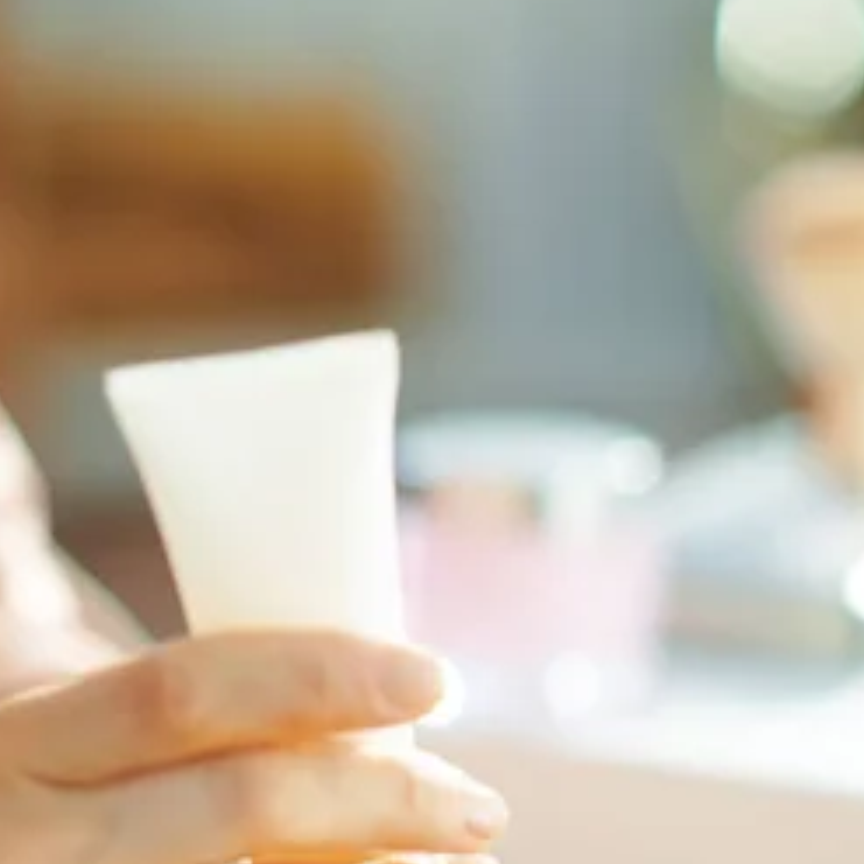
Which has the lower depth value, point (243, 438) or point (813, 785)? Point (243, 438)
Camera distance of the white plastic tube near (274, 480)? 807 mm
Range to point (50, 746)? 757 mm
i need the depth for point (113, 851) 758 mm
